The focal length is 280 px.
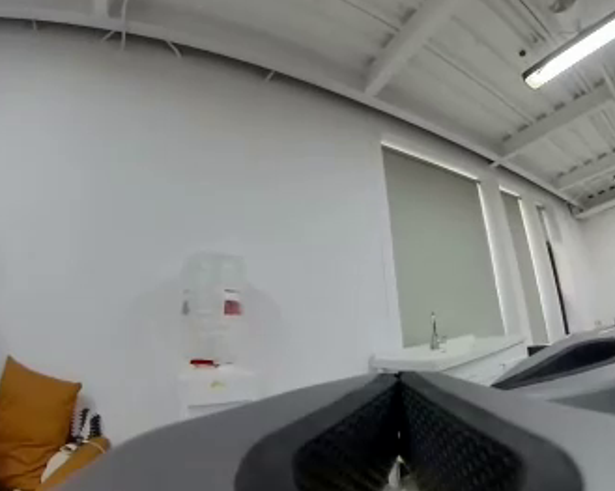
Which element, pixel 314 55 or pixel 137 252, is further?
pixel 314 55

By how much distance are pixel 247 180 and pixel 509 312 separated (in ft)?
8.946

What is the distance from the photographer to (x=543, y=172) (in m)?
3.071

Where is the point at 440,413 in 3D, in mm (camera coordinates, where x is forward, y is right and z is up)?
(70, 36, -51)

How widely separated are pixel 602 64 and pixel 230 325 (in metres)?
3.240

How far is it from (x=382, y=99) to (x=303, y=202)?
112.5 centimetres

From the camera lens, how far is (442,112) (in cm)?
230.8

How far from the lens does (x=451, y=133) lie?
232.1 cm

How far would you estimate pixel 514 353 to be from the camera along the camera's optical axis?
1.429 m

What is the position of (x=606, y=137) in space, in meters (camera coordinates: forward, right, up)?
(2.109, 3.696, 1.408)

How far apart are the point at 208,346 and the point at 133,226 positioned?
27.93 inches

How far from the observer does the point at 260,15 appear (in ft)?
5.288

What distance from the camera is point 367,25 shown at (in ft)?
5.267

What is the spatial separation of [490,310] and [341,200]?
182.1 centimetres

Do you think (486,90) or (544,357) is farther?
(486,90)

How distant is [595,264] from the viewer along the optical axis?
10.587 ft

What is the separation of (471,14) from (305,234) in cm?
189.2

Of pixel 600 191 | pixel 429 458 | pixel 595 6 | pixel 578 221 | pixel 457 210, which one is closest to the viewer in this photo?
pixel 429 458

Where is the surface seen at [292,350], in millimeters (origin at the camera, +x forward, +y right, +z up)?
(1494, -94, -552)

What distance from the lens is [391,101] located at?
209.8cm

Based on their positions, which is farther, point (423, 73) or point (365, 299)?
point (423, 73)

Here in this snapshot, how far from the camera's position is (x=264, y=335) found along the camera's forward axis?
4.810 feet

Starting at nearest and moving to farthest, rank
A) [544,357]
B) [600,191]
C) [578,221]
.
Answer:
[544,357], [600,191], [578,221]
